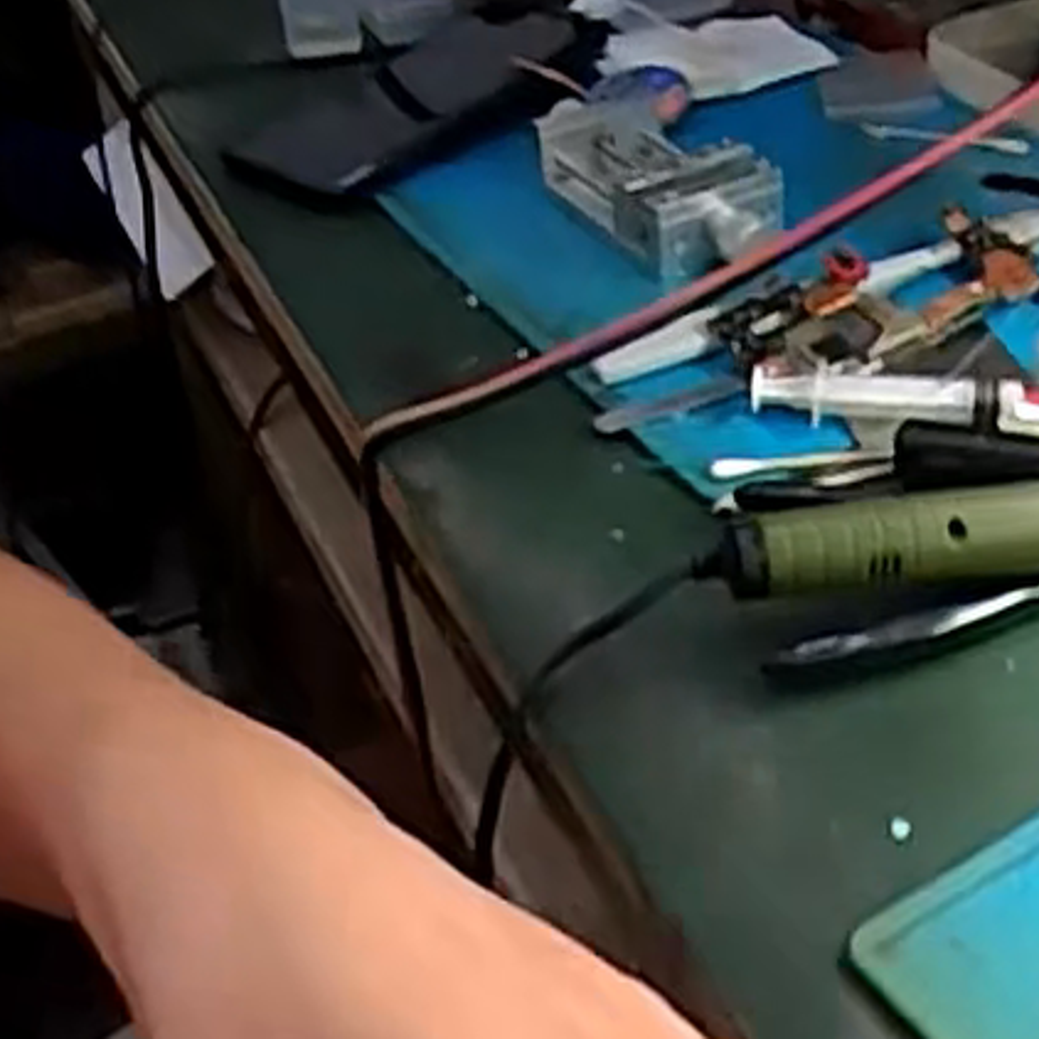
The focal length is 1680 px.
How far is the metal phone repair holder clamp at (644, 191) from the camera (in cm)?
65.5
